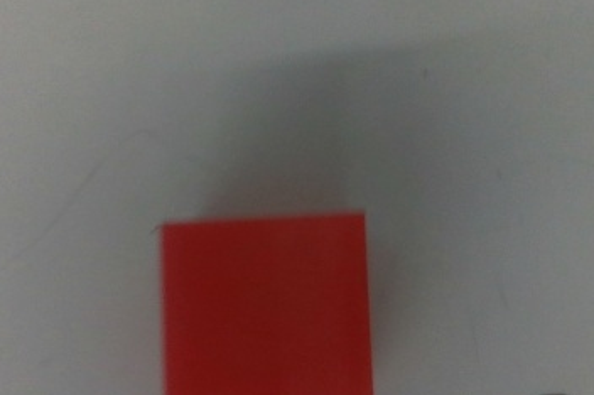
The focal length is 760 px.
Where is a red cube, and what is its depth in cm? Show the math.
Location: (264, 277)
Edges: (163, 327), (368, 323)
Apparent size = √((368 − 163)² + (327 − 323)²) = 205 px
Actual size ≈ 5.0 cm
Depth = focal length × actual size ÷ apparent size = 760 × 5.0 ÷ 205 = 18.5 cm
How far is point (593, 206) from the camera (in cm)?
23.8
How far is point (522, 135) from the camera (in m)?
0.240
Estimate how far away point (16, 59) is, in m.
0.243
